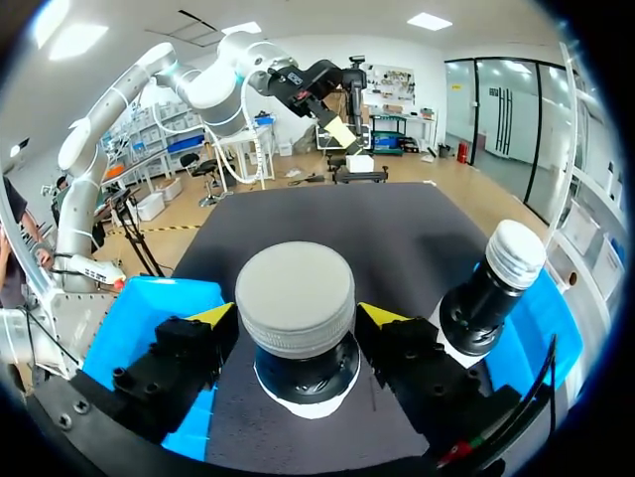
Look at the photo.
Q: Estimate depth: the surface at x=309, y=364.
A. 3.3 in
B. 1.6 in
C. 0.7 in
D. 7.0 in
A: A
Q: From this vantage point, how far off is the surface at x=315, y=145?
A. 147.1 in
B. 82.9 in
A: A
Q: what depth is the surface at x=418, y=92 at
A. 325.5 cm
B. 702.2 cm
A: A
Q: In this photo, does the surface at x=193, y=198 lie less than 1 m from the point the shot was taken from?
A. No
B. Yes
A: A
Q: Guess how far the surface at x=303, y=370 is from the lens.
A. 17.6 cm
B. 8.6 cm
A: B
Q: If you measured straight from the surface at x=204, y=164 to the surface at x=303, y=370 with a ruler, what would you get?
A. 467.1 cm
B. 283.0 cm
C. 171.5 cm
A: B
